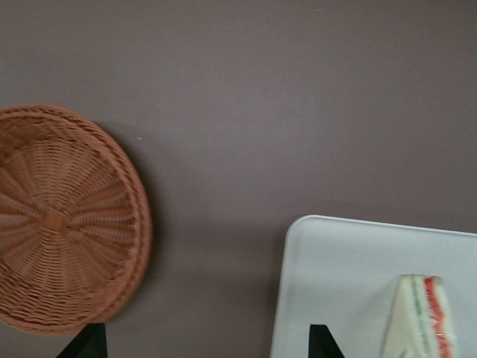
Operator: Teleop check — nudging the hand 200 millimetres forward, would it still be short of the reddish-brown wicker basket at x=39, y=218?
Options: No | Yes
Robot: Yes
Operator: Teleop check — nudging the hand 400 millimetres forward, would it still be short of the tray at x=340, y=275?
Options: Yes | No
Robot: No
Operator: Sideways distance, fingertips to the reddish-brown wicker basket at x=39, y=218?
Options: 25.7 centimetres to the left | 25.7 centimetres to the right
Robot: 25.7 centimetres to the left
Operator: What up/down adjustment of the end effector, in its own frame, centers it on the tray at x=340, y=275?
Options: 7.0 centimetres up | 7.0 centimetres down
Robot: 7.0 centimetres down
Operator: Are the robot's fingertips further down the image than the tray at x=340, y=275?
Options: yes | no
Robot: yes
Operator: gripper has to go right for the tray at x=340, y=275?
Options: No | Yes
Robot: Yes
